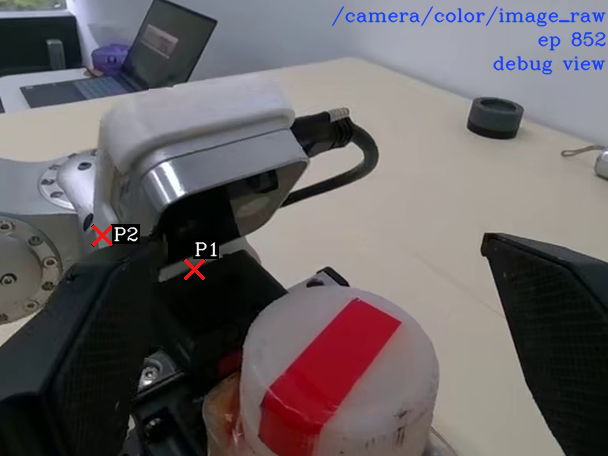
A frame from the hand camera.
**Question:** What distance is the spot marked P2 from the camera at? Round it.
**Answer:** 6 in, roughly.

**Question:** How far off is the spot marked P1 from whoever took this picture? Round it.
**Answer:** Somewhere near 6 in.

